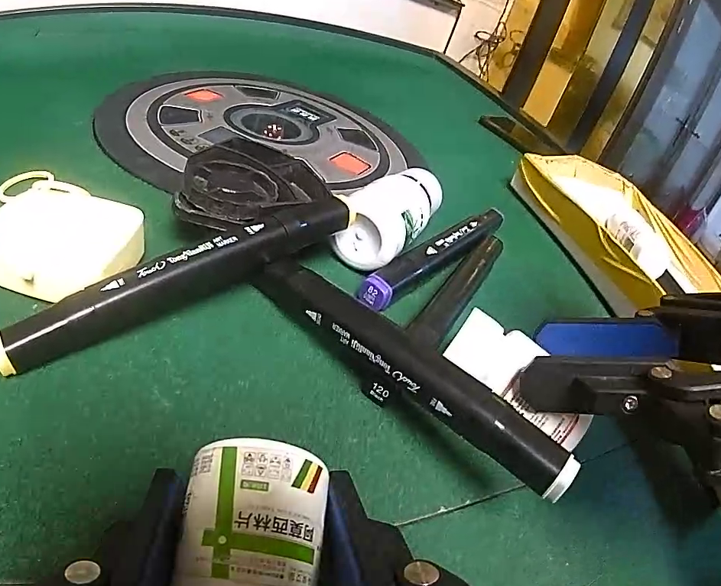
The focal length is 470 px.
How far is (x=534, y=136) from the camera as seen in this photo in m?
0.55

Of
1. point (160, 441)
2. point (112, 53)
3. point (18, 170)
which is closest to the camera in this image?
point (160, 441)

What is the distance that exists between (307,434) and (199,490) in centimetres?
5.7

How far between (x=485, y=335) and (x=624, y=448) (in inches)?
4.50

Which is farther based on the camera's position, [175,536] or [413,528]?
[413,528]

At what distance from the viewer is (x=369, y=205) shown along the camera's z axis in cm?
19.8

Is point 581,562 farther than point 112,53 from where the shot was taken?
No

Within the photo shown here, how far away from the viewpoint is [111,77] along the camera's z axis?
30.6 cm

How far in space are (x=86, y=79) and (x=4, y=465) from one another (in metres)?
0.32

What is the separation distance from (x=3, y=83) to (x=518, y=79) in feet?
5.55

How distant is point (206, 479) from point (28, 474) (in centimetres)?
5.9

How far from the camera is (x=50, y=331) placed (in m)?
0.12

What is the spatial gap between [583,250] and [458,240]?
0.426 ft

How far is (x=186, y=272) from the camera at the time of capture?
5.77 inches

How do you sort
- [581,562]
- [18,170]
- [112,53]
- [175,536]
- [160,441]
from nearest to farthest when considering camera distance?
[175,536] → [160,441] → [581,562] → [18,170] → [112,53]

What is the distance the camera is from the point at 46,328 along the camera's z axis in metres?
0.12

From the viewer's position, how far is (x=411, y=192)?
0.22 metres

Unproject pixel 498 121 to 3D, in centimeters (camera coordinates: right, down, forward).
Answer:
(17.0, -20.5, 52.0)

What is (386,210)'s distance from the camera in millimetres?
199

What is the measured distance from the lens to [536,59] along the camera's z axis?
1496mm

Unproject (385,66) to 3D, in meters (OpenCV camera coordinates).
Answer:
(0.046, -0.293, 0.565)

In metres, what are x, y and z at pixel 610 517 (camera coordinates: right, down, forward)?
(0.115, 0.089, 0.168)

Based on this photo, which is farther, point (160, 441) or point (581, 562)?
point (581, 562)
